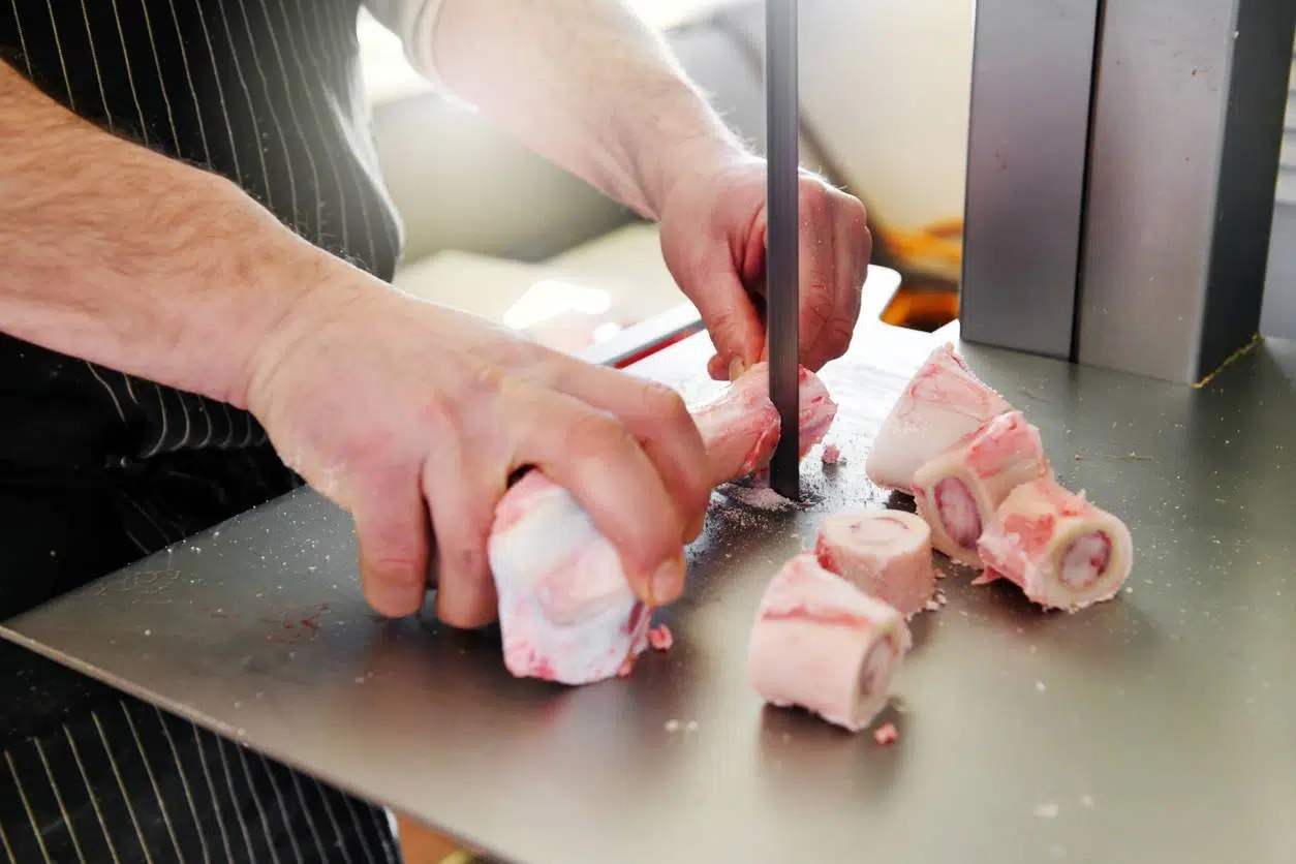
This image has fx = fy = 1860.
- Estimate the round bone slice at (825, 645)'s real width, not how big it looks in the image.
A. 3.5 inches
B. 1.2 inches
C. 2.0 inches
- C
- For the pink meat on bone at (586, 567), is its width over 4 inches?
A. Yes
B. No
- B
